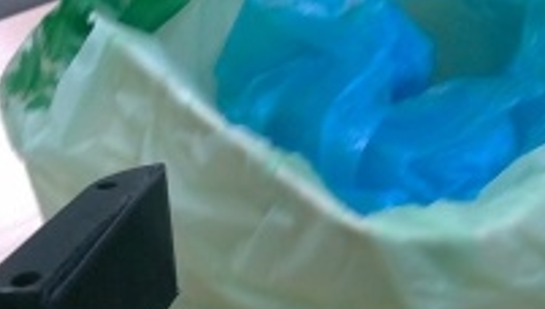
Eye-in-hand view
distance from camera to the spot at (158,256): 9.5 cm.
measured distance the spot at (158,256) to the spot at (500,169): 11.8 cm.
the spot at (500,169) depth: 17.3 cm.
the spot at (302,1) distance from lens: 17.7 cm.
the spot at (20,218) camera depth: 31.9 cm.
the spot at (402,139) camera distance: 18.1 cm.
